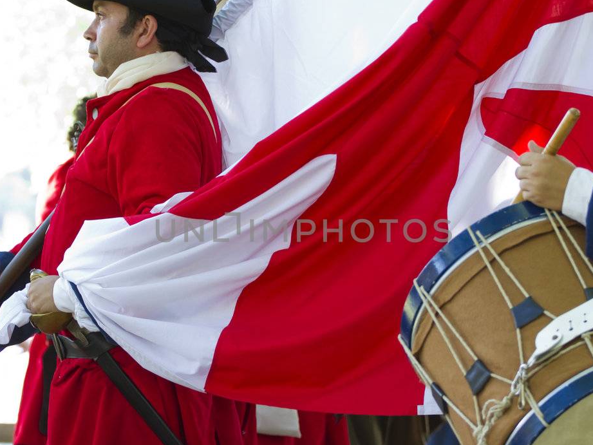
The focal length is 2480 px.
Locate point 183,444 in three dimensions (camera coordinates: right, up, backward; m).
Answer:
(-0.30, -0.59, -6.58)

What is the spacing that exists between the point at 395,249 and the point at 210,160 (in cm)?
81

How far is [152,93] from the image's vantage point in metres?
6.92

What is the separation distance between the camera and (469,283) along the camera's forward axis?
4.80 metres

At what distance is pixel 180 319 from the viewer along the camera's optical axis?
640 centimetres

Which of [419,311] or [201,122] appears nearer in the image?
[419,311]

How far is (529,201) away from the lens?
4.91 meters

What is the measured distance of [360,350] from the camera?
643 cm

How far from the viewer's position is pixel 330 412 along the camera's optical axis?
6639 millimetres

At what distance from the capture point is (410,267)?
21.2 feet

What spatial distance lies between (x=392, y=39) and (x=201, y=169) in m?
0.72

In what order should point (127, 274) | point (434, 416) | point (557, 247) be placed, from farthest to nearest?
1. point (434, 416)
2. point (127, 274)
3. point (557, 247)

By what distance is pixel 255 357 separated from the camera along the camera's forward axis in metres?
6.41

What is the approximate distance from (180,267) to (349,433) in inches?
191

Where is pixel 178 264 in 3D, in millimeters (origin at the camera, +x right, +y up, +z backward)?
(-305, -108, -6368)

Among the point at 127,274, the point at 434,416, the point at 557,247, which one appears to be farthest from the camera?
the point at 434,416

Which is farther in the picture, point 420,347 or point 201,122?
point 201,122

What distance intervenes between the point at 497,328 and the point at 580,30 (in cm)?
196

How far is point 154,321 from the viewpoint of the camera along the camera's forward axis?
629cm

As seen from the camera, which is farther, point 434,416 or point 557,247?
point 434,416

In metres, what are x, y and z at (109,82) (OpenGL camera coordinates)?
(-0.54, 0.41, -7.17)

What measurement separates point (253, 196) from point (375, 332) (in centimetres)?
48

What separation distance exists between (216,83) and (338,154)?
46.4 inches
